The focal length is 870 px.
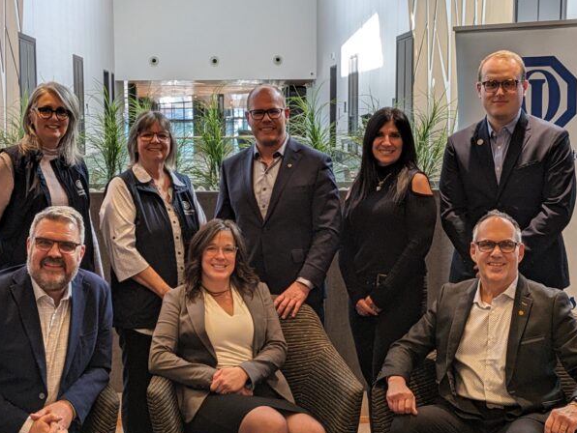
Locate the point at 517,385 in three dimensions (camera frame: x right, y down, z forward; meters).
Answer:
(0.75, 0.55, 2.88)

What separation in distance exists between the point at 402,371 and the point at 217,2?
2011cm

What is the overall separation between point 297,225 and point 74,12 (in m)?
15.6

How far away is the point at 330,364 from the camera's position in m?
3.19

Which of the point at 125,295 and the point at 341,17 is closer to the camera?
the point at 125,295

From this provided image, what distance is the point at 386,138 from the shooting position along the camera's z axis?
3.38 m

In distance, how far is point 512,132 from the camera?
11.6 feet

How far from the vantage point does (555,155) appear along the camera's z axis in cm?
346

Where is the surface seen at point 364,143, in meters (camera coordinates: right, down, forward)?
(0.29, -0.28, 3.41)

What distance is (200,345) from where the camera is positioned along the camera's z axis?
10.2 ft

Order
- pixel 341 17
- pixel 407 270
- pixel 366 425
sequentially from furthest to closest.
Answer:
1. pixel 341 17
2. pixel 366 425
3. pixel 407 270

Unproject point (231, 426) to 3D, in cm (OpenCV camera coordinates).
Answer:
(-19, 70, 288)

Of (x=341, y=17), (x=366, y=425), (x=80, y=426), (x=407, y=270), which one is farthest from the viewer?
(x=341, y=17)

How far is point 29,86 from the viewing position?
14.5 metres

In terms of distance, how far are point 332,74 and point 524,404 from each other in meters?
18.3

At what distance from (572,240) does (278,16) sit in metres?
19.3

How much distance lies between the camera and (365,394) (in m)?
5.01

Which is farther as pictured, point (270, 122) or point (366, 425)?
point (366, 425)

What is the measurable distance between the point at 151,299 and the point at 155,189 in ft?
1.42

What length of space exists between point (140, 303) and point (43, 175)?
62 cm

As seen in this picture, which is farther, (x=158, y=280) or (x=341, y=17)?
(x=341, y=17)

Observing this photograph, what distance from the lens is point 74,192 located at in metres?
3.34

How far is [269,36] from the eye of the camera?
2236 centimetres
